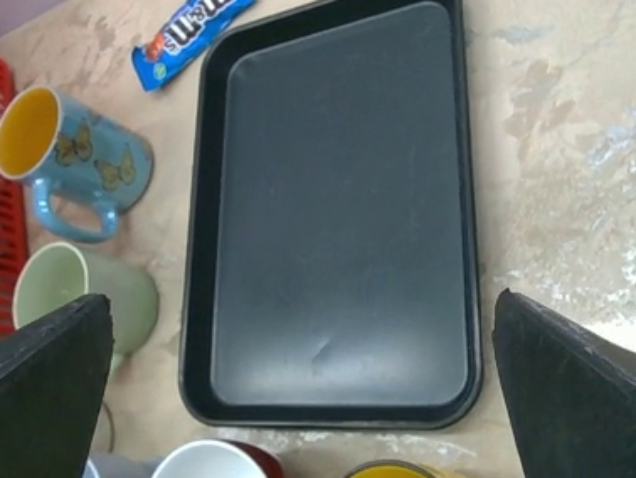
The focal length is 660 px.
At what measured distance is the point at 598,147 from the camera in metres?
0.434

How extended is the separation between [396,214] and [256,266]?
12.5cm

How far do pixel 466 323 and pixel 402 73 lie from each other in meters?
0.204

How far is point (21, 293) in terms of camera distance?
0.545 meters

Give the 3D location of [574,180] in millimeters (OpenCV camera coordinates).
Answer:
(168, -38, 436)

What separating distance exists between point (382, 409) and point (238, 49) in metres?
0.343

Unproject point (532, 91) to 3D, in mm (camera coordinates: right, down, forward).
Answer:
(151, -104, 466)

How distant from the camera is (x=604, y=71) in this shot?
1.459ft

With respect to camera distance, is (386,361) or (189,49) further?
(189,49)

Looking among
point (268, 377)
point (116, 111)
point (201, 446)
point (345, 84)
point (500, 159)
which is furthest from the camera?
point (116, 111)

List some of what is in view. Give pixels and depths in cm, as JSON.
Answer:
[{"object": "blue candy packet", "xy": [194, 24], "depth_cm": 62.3}]

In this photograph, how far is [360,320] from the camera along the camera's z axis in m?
0.485

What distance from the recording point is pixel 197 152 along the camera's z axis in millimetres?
572

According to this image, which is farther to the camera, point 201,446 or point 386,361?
point 386,361

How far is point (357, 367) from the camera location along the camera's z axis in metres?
0.477

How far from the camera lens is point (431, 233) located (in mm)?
475

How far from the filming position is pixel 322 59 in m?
0.561

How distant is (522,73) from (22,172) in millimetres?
413
